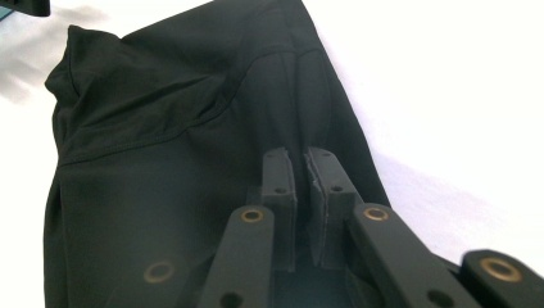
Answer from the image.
How far does the camera sit from the point at column 139, row 77? I need it in mm. Digits only.
=> 211
Could you figure out which of the point at column 55, row 121 and the point at column 461, row 89 is farther away?
=> point at column 55, row 121
The black cloth at pixel column 193, row 128 — depth? I need it in mm. Digits only.
=> 181
What distance separates the point at column 538, row 195 from the camera? I need it in mm. Digits only.
=> 132
Would you say the point at column 503, row 155 lies more than 330 millimeters from where the camera is?
=> No.
Camera-wise, the point at column 99, row 220 or the point at column 49, row 30, which is closer?
=> point at column 99, row 220
